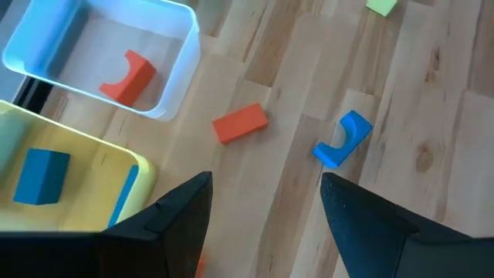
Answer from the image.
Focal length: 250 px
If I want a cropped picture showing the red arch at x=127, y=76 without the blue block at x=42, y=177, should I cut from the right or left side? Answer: left
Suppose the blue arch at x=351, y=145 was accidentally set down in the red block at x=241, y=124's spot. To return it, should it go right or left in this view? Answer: right
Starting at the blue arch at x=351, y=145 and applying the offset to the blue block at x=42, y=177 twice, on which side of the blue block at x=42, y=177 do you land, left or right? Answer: left
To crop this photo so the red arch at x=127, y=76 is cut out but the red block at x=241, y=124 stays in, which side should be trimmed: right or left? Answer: left
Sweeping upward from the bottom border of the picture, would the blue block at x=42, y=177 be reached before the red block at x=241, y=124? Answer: yes
